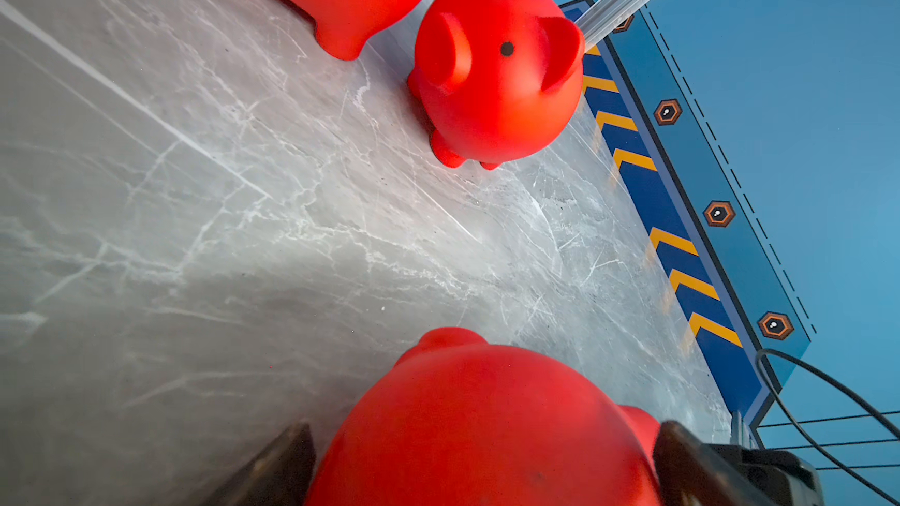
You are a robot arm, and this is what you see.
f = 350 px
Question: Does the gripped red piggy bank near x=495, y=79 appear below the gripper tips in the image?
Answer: No.

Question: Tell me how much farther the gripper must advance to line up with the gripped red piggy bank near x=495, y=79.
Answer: Close to 134 mm.

